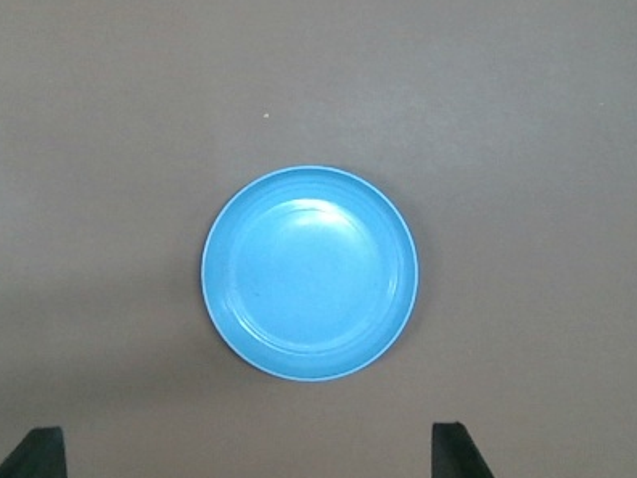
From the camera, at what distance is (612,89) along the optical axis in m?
0.586

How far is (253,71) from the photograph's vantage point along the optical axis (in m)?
0.578

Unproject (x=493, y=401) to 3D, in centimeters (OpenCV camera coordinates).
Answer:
(16.6, 15.4, 60.9)

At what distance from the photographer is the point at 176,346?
0.599 metres

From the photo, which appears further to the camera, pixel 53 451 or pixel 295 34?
pixel 295 34

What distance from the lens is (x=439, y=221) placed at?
1.947ft

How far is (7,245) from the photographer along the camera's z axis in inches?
23.15

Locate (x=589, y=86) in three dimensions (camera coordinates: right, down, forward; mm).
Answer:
(253, -143, 585)

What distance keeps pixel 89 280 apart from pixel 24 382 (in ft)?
0.393

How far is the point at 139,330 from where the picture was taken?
1.959 ft

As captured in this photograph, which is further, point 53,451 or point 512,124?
point 512,124

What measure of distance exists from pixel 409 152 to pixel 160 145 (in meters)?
0.236

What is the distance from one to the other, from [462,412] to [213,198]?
1.029ft

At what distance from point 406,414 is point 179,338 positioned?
22.9 cm

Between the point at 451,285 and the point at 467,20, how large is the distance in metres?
0.250

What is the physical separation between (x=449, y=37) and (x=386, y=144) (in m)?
0.115

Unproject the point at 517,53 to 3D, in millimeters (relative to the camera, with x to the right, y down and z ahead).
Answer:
(185, -173, 582)

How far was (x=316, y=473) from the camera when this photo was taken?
2.009 feet

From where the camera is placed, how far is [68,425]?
1.983 feet

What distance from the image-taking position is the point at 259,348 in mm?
586
